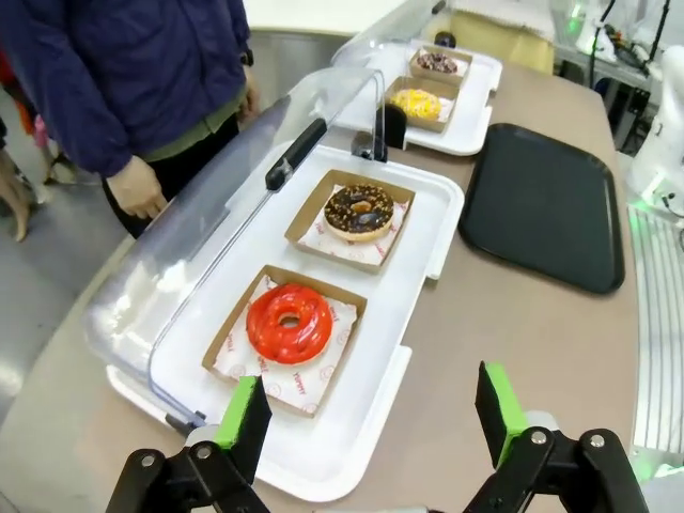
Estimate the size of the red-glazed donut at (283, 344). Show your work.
Real span ≈ 9.1 cm
Edges: (247, 324), (331, 324)
Apparent span = 331 - 247 = 84 px
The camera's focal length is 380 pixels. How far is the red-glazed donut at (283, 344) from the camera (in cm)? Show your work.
Depth = focal length · real span / apparent span = 380 · 9.1 / 84 = 41.2 cm
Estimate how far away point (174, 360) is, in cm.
40.8
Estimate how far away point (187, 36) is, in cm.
48.3
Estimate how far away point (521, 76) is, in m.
0.839
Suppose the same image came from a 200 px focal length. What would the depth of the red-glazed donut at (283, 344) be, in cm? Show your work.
Depth = focal length · real span / apparent span = 200 · 9.1 / 84 = 21.7 cm
